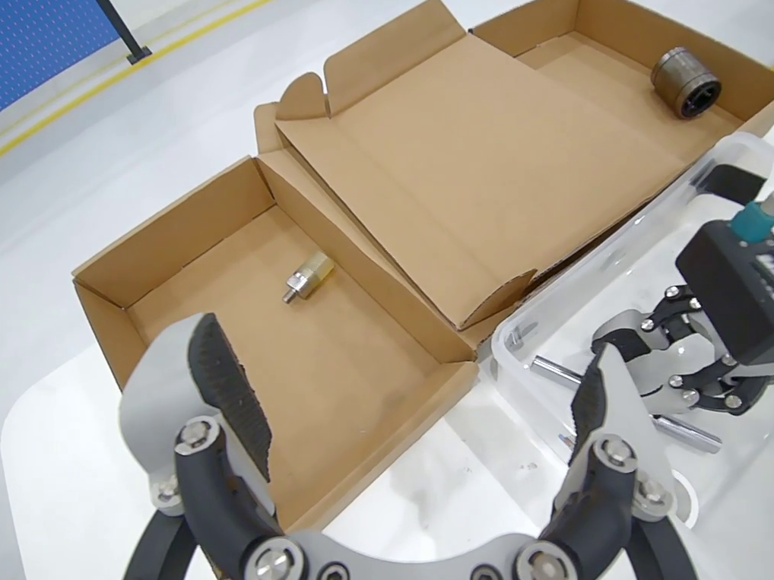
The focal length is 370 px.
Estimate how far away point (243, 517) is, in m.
0.07
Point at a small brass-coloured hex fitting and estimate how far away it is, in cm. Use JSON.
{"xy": [305, 277], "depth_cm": 35.2}
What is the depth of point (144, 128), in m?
1.69
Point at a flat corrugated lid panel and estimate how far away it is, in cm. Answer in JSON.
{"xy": [467, 168], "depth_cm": 35.3}
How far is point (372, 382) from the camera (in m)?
0.32
